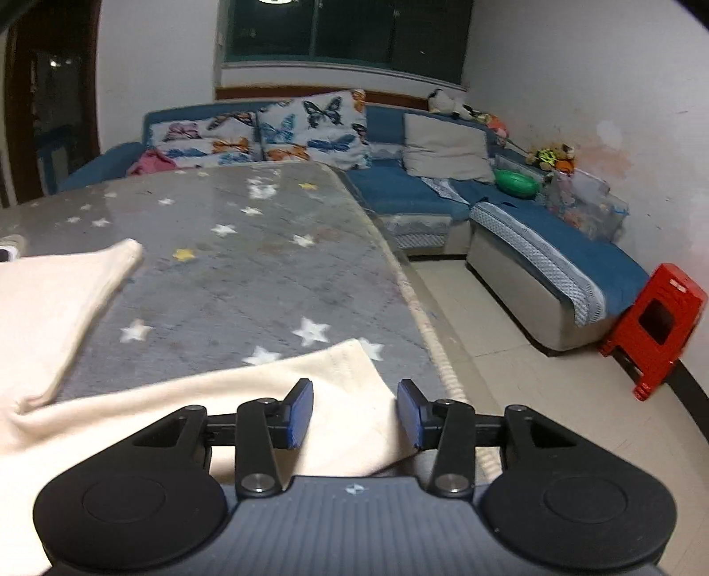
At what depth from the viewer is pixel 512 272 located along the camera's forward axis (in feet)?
4.258

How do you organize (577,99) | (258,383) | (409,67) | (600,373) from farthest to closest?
(409,67) > (577,99) > (600,373) > (258,383)

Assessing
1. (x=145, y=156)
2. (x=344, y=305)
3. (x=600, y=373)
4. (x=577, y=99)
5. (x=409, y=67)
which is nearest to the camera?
(x=344, y=305)

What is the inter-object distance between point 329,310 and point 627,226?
1870 mm

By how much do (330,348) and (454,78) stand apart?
3183 millimetres

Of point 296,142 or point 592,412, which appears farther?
point 296,142

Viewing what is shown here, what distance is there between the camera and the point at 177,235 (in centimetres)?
30.6

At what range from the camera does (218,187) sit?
1.399ft

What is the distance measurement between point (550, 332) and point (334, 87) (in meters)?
2.109

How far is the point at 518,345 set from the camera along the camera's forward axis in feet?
3.990

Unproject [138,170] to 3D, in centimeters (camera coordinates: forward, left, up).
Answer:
(120.6, 101.3, 63.9)

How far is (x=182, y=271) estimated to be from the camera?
256mm

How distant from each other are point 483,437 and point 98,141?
7.785ft

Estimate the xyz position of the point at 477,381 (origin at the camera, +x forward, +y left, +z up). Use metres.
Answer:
(0.198, -0.079, -0.048)

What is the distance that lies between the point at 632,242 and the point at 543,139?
0.953 m

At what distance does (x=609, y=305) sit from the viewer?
97.9 cm

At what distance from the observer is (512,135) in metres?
2.021

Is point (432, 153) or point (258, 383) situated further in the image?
point (432, 153)

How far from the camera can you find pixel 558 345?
113.4 cm

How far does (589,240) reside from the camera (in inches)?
51.09

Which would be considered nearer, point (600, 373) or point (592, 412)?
point (592, 412)

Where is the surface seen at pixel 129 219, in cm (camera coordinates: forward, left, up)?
(33.5, 28.5, 11.0)

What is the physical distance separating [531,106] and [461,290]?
156.5 centimetres
